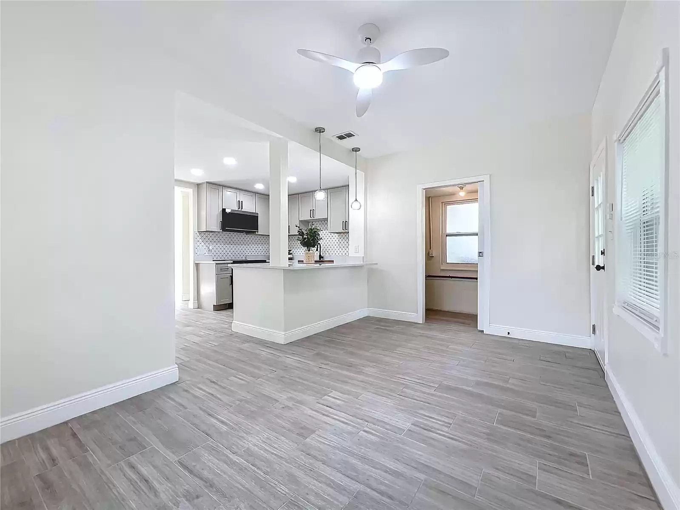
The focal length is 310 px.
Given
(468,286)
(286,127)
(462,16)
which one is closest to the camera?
(462,16)

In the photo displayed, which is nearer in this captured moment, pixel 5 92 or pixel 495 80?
pixel 5 92

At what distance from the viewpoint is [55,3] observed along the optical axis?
1946mm

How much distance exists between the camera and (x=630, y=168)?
77.1 inches

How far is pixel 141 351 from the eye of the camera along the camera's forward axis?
93.5 inches

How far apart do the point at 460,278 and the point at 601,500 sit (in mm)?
4540

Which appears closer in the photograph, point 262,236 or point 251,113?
point 251,113

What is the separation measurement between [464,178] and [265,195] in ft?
15.3

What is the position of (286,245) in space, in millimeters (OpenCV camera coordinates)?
(-678, -124, 3924)

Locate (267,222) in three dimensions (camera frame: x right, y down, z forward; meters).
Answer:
(-1.76, -0.79, 7.51)

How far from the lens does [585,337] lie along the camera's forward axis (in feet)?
11.4

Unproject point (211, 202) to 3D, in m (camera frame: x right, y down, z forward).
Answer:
(-2.57, -1.04, 6.19)

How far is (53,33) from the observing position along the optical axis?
1944mm

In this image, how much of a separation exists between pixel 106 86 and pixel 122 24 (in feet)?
1.49

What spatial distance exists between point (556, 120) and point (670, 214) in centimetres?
296

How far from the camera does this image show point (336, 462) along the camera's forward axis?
158 cm

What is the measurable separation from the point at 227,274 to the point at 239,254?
1293 millimetres

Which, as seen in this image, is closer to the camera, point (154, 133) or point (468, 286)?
point (154, 133)

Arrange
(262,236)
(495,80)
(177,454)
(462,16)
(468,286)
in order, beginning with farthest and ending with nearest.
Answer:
1. (262,236)
2. (468,286)
3. (495,80)
4. (462,16)
5. (177,454)

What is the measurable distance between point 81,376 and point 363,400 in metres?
1.92

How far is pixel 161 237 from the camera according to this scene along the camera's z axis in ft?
8.12

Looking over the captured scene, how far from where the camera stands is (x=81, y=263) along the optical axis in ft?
6.76

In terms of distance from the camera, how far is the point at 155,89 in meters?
2.44
